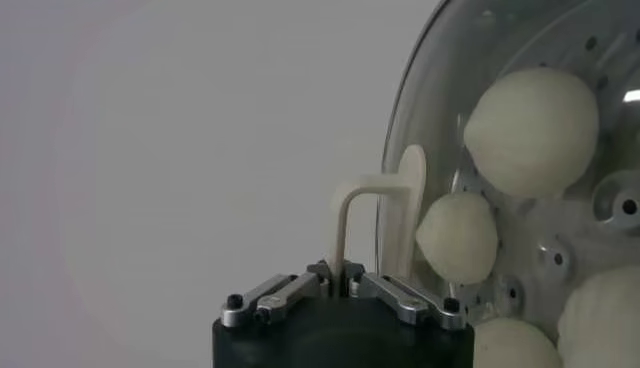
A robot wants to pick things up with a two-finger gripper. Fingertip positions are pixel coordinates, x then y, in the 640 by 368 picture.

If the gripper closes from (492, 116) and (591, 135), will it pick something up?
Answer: Yes

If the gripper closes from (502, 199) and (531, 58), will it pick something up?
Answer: Yes

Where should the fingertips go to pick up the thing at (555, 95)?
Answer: [[516, 205], [539, 58]]

